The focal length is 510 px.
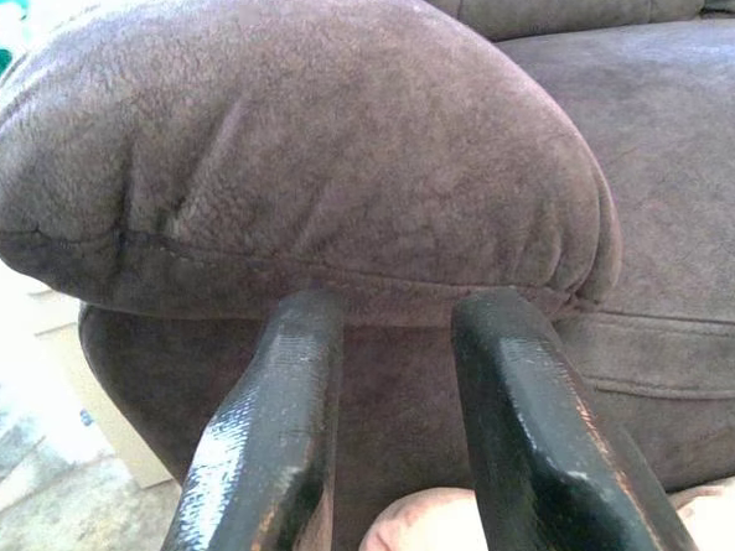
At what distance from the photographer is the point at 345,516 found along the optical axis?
31.4 centimetres

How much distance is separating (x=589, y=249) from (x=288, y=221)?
0.377 ft

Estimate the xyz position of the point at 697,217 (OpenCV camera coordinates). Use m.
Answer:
(0.195, -0.034, 0.295)

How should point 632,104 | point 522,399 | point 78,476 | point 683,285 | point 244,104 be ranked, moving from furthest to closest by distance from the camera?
1. point 78,476
2. point 632,104
3. point 683,285
4. point 244,104
5. point 522,399

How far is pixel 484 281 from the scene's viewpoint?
0.175 meters

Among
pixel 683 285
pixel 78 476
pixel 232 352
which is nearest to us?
pixel 232 352

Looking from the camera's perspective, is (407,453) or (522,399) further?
(407,453)

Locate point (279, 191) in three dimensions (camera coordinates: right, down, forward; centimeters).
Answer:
(-2.6, -2.5, 14.6)

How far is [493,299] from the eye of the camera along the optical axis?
89 mm

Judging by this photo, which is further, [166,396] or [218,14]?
[166,396]

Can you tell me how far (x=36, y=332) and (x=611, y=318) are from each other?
1.561 feet

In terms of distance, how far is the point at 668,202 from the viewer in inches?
11.91

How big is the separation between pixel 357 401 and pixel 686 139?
28.4 centimetres

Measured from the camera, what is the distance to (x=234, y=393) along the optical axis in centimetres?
6.6

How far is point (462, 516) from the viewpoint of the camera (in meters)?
0.275

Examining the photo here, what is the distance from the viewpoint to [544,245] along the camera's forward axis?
0.178 metres

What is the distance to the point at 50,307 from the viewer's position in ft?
1.459

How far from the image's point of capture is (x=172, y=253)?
151mm

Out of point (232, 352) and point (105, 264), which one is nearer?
point (105, 264)

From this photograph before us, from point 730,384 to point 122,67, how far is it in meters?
0.330

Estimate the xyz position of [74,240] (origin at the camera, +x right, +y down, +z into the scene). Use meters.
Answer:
(-0.087, -0.010, 0.146)

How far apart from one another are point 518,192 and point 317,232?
0.070 metres

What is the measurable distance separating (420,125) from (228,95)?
0.191 ft
